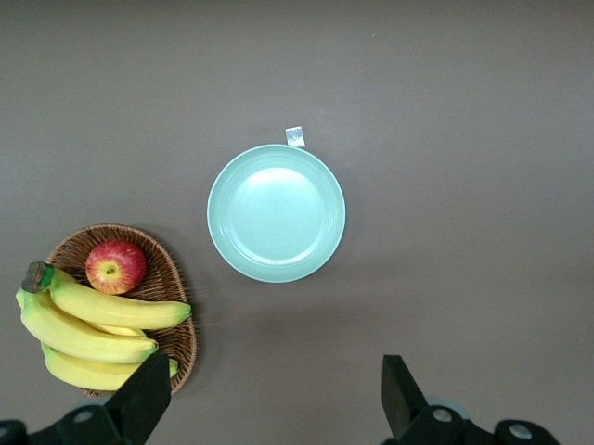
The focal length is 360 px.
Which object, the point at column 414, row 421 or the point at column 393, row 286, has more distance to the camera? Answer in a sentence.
The point at column 393, row 286 is more distant.
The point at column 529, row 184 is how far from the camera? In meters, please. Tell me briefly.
Close to 0.526 m.
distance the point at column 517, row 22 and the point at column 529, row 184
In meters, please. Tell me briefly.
Best guess: 0.229 m.
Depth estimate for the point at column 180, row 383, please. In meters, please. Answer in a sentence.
It's about 0.534 m away.
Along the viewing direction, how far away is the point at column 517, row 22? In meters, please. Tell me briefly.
Maybe 0.504 m.
